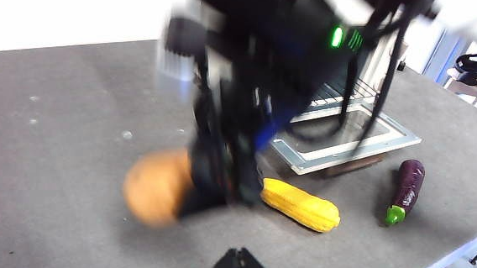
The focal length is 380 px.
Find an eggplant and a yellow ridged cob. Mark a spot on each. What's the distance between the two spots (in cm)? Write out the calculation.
Eggplant: pixel (411, 170), depth: about 64.8 cm
Yellow ridged cob: pixel (316, 212), depth: about 52.7 cm
Offset across the image: about 19.5 cm
Depth offset = 64.8 - 52.7 = 12.1 cm
Straight-line distance = sqrt(offset across the image^2 + depth offset^2) = sqrt(19.5^2 + 12.1^2) = 22.9 cm
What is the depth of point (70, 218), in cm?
49.4
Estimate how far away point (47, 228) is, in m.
0.476
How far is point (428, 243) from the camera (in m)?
0.576
